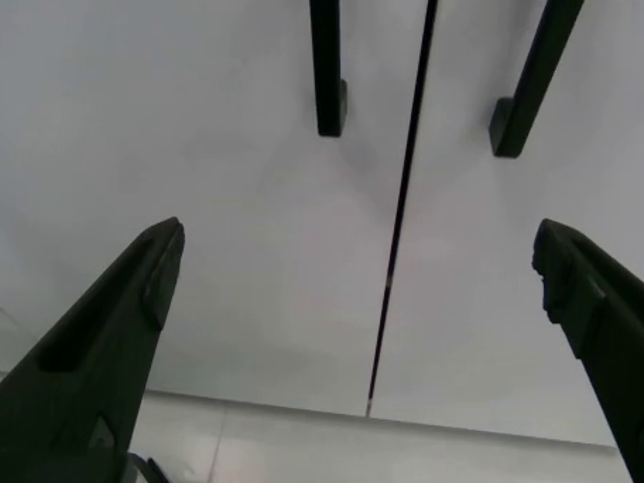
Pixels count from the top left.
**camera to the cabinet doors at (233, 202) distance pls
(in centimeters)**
roughly 28.2 cm

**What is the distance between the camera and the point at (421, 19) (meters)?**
roughly 0.180 m

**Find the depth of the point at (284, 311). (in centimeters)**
roughly 38.2 cm

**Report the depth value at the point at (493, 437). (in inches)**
roughly 24.2 in

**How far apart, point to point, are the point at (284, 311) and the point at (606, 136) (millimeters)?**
roughly 260 mm

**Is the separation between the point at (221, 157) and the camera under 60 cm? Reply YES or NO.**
YES

